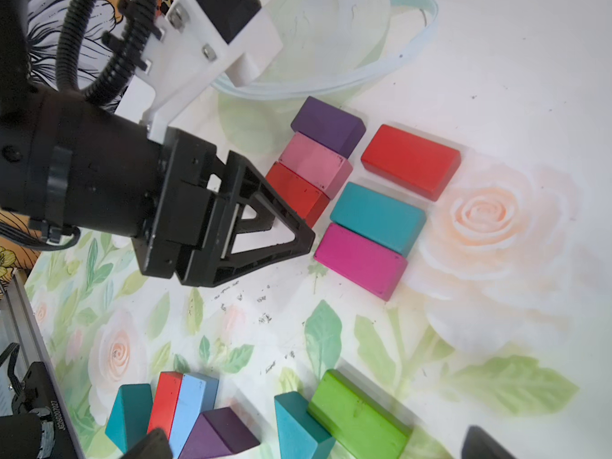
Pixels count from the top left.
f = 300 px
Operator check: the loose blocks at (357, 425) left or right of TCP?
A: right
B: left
A
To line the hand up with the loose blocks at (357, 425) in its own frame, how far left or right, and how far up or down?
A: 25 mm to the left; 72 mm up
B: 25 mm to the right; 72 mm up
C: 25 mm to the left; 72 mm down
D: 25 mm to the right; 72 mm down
D
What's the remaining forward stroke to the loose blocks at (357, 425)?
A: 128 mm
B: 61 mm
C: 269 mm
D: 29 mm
B
